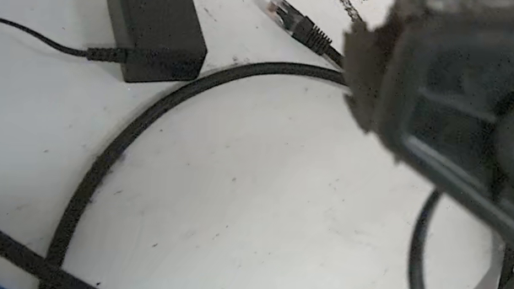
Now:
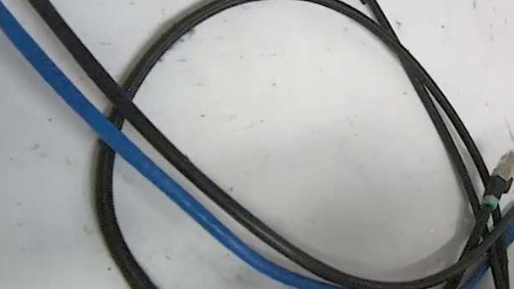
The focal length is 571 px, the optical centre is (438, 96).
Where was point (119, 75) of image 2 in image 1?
[41, 238]
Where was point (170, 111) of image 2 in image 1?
[114, 254]
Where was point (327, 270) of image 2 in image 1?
out of view
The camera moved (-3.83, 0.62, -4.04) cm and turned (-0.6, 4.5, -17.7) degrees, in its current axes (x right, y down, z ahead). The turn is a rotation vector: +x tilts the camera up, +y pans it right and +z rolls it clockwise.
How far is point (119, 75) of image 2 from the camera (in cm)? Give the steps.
Same point in image 1: (41, 238)
Lens distortion: small, but non-square pixels can throw off triangulation
Depth by eye ≈ 24.9 cm
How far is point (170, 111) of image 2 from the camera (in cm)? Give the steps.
Same point in image 1: (114, 254)
Lens distortion: small, but non-square pixels can throw off triangulation
Depth by eye ≈ 26.1 cm
